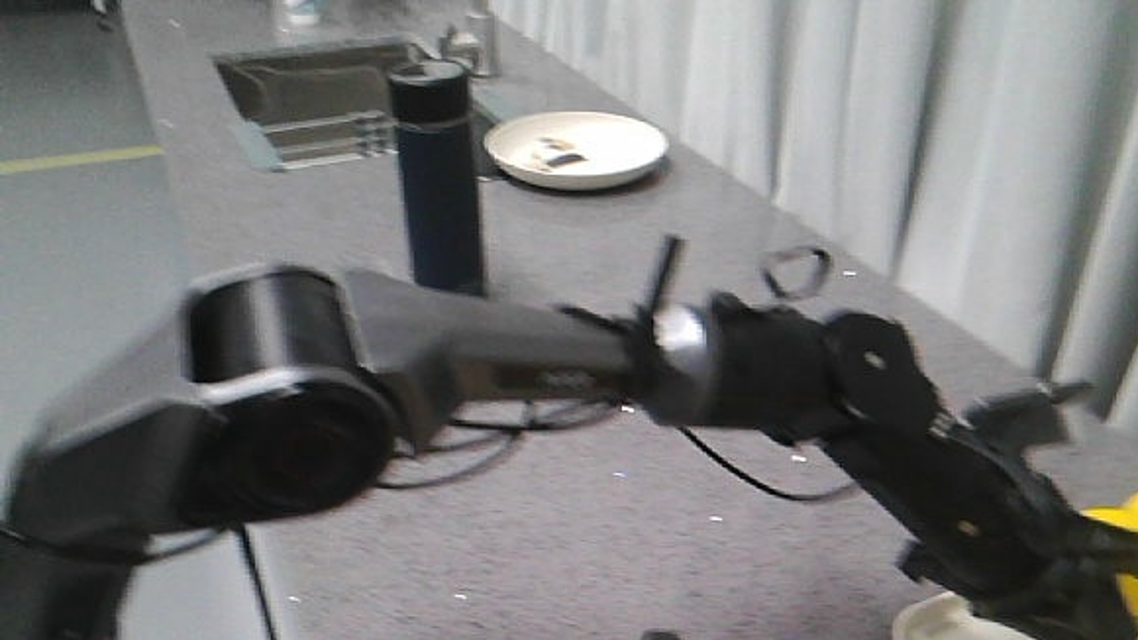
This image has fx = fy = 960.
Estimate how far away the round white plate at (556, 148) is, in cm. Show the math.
Actual size ≈ 22.1 cm
Opposite edges: (487, 151), (666, 151)
Size in the image = 666 − 487 = 179 px
Depth = focal length × actual size / size in the image = 960 × 22.1 / 179 = 118.5 cm
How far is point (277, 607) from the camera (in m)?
0.619
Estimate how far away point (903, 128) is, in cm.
91.6
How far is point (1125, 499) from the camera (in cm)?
71.2
